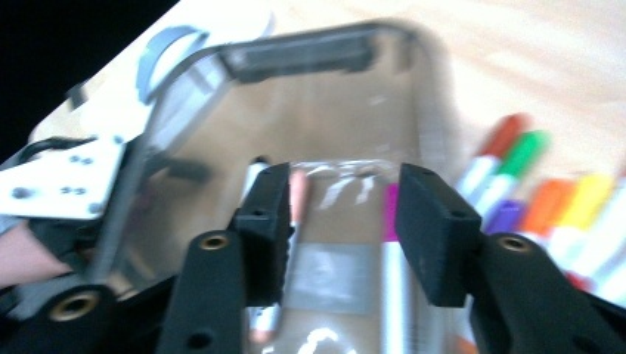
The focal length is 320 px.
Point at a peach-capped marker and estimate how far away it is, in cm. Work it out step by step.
Position in the image: (486, 162)
Edges: (481, 146), (501, 161)
Apparent size = √((501 - 481)² + (161 - 146)²) = 25 px
Real size ≈ 1.8 cm
Depth = focal length × real size / apparent size = 320 × 1.8 / 25 = 23.0 cm
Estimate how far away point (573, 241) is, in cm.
20.4
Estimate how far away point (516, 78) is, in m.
0.276
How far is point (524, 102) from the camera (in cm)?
26.6
